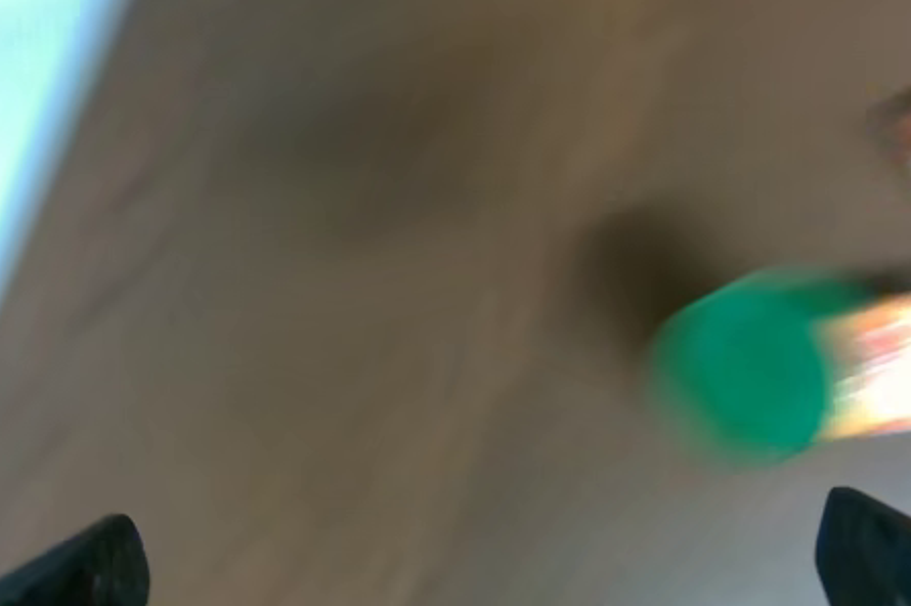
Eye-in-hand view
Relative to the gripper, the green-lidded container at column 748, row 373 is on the right.
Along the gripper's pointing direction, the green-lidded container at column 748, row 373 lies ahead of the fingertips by 14.4cm.
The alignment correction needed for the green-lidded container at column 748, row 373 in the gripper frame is 10.4cm right and 5.0cm down.
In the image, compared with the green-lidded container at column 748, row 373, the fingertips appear lower.
